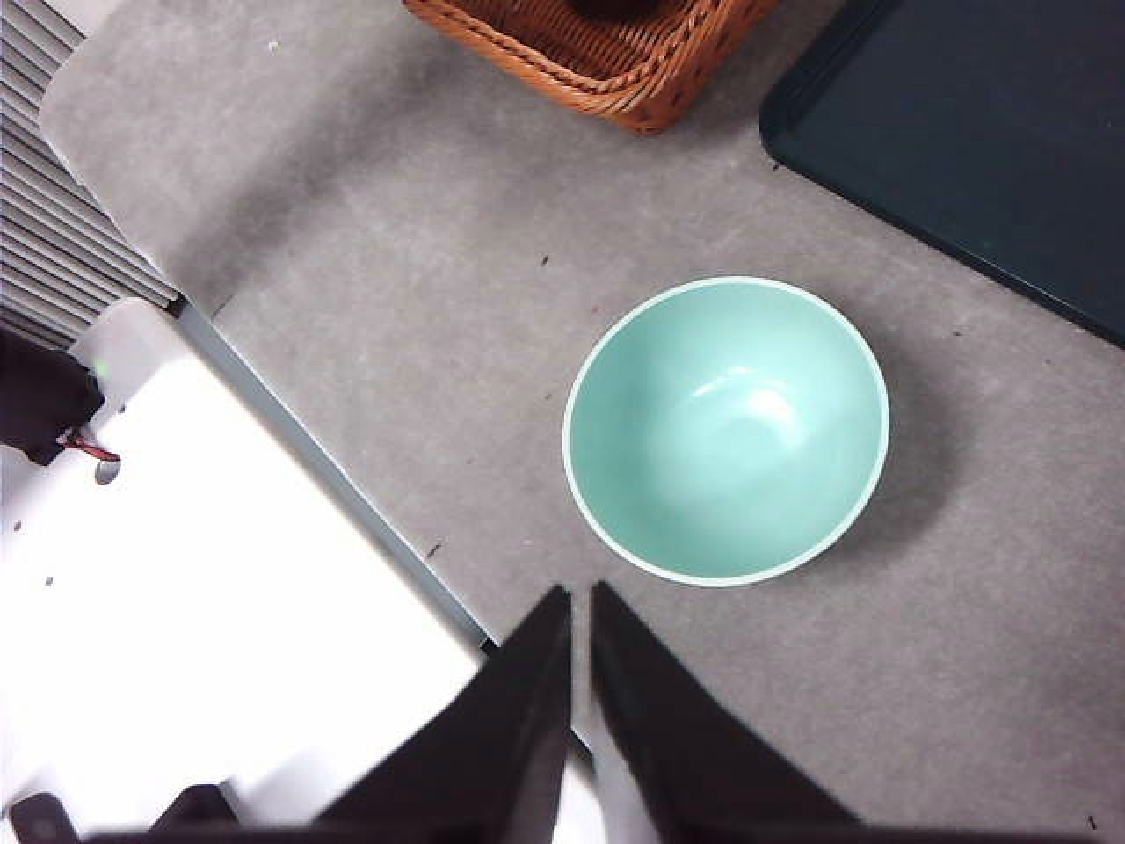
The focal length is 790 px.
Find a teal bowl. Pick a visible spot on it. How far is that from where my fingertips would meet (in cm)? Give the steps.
Where the fingertips would meet: at (582, 610), depth ≈ 12.3 cm
Teal bowl: at (728, 422), depth ≈ 34.6 cm
Ahead = object depth − fingertip depth = 34.6 − 12.3 = 22.3 cm
Right of the fingertips ≈ 6.5 cm
Down from the fingertips ≈ -2.8 cm
Distance = √(ahead² + right² + down²) = √(22.3² + 6.5² + (-2.8)²) = 23.4 cm
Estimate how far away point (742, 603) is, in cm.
32.3
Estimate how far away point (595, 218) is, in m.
0.41
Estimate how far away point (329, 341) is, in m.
0.45
